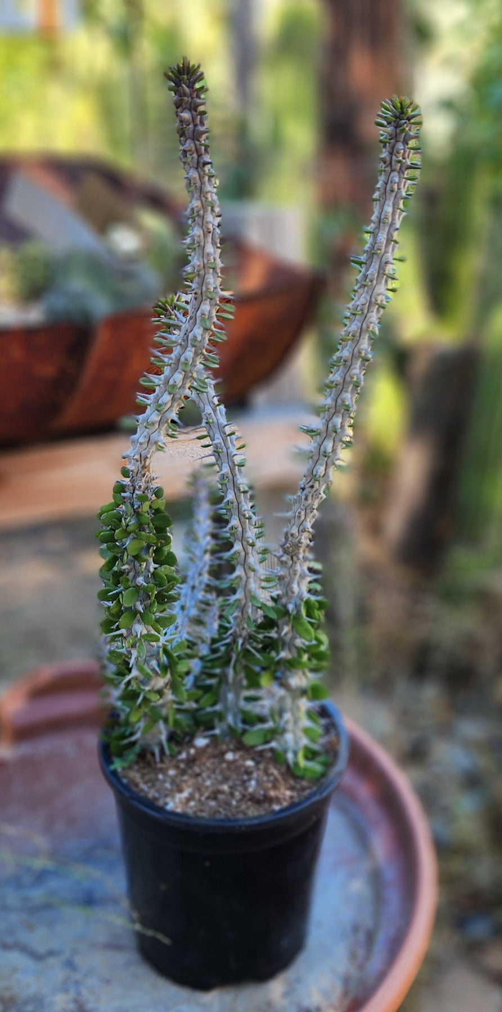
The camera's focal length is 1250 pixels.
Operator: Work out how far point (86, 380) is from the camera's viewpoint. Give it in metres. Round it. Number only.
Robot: 1.23
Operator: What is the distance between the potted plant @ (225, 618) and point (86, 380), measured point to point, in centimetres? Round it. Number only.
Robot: 46
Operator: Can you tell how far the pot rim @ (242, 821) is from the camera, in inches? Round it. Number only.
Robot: 30
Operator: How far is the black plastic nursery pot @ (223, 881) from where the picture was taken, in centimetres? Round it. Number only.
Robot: 80
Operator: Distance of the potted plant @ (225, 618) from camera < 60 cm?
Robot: no
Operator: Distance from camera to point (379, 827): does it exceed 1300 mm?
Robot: no
